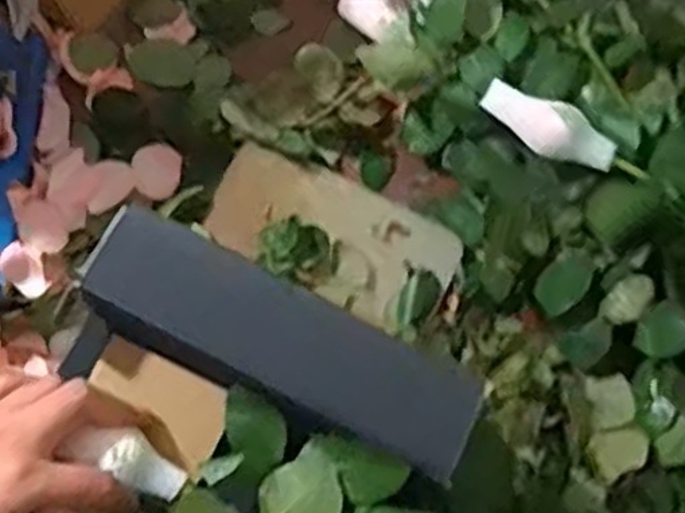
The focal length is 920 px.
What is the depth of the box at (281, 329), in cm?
49.5
